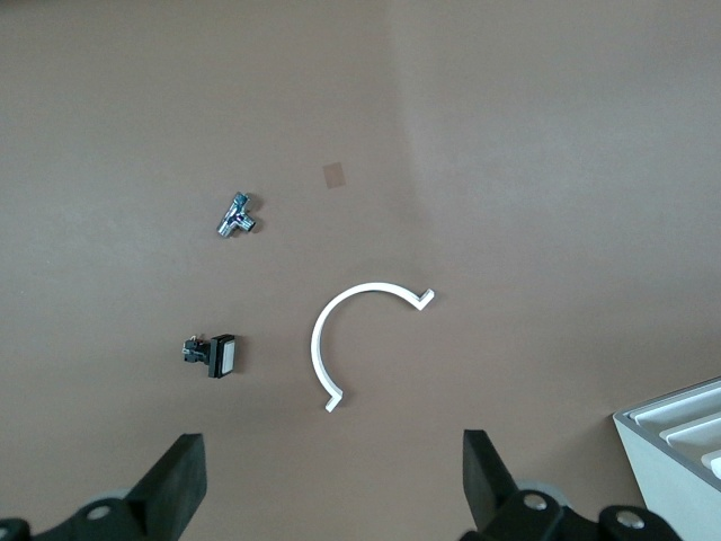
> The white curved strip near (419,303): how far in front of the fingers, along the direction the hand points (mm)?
Approx. 376 mm
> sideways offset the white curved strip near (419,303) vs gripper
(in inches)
Right by 3 in
